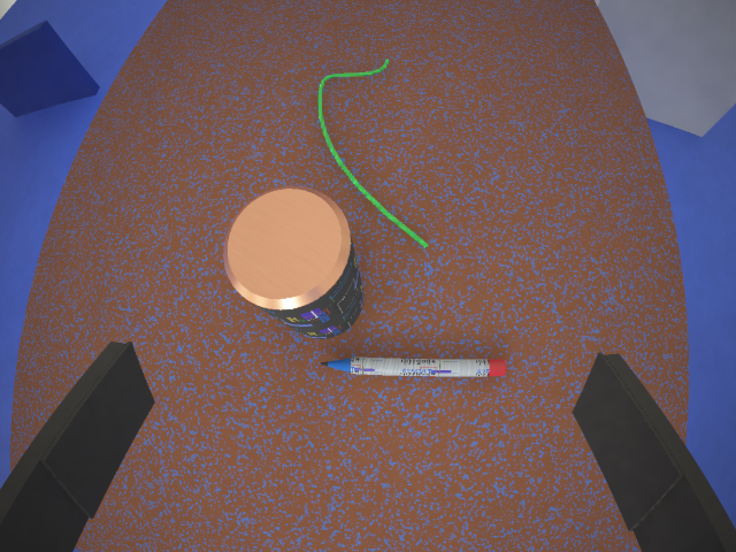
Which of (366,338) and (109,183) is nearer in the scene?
(366,338)

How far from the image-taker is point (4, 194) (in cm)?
117.6

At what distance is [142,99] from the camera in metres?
0.378

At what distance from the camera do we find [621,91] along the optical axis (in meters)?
0.352

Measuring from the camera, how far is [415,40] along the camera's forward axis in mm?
378

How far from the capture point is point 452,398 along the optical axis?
26.9cm

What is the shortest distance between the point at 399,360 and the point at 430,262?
83 millimetres

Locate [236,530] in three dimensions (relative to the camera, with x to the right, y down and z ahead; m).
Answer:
(-0.106, 0.206, 0.244)

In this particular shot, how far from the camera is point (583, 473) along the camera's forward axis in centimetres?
24.4

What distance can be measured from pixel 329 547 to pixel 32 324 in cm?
38.2

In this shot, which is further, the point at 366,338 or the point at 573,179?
the point at 573,179

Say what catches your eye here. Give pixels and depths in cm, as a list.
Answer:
- marker [420,367]: 26.5 cm
- can [296,261]: 17.6 cm

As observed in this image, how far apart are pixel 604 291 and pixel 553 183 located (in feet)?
0.361

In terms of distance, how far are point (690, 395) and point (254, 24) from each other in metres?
1.405

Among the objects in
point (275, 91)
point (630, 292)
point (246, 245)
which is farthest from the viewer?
point (275, 91)

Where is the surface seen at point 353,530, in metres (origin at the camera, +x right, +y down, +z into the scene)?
(-0.011, 0.194, 0.243)

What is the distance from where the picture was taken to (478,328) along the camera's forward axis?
28.3 centimetres

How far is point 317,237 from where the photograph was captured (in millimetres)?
179
